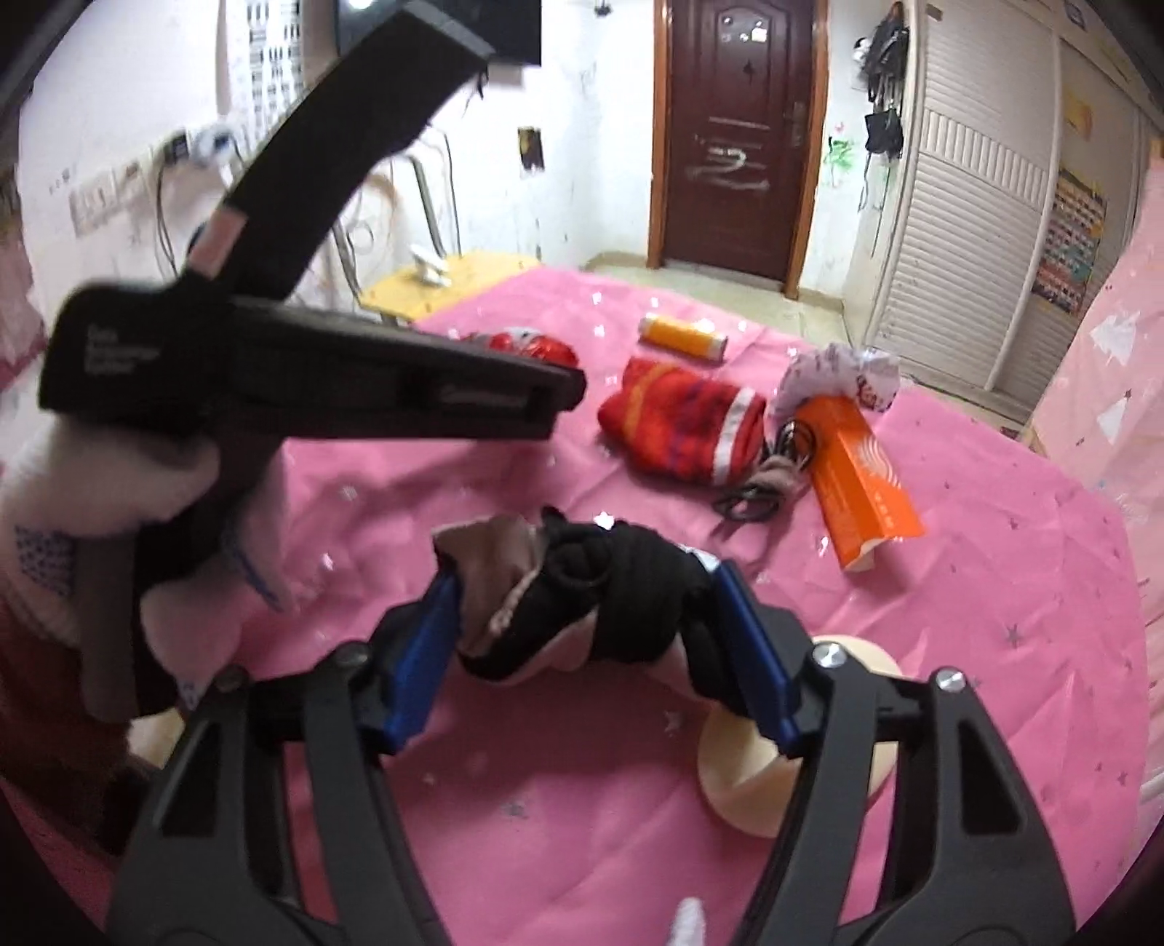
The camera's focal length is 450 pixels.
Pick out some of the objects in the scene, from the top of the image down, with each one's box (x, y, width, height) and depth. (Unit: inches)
yellow cylindrical tube: [639, 314, 89, 48], 10.9 in
white patterned cloth: [768, 343, 132, 90], 7.5 in
red striped sock: [598, 357, 168, 128], 8.1 in
orange box: [796, 397, 129, 174], 6.3 in
black bundled cord: [712, 418, 106, 105], 7.2 in
beige round disc: [698, 635, 204, 203], 3.7 in

